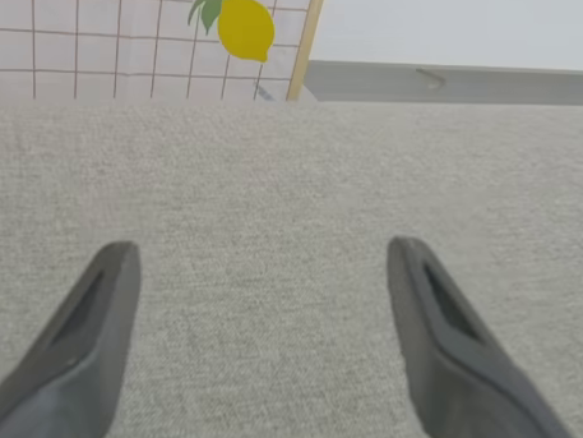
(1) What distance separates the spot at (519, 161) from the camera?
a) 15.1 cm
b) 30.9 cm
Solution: b
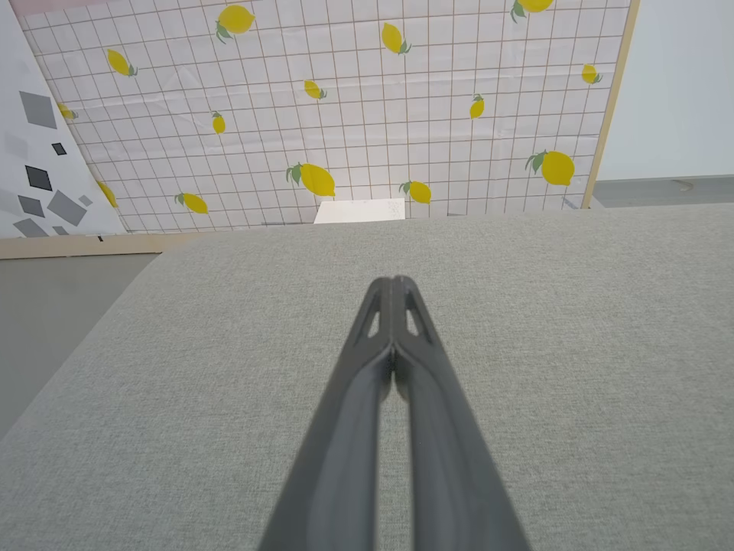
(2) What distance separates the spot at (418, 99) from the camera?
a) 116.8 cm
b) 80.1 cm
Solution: b
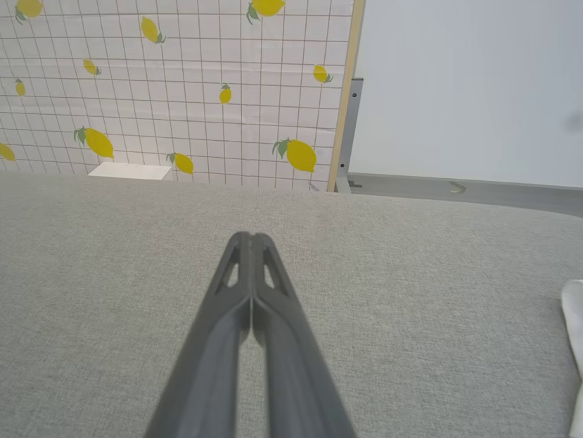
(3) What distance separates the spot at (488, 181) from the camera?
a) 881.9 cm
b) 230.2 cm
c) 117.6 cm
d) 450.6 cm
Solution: c
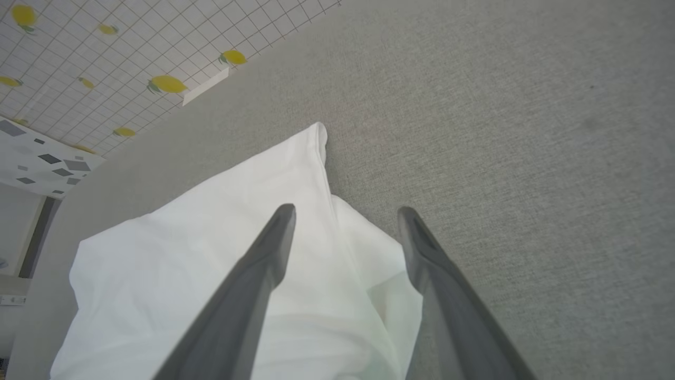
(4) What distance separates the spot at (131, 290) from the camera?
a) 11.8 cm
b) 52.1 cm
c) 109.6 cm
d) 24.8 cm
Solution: d
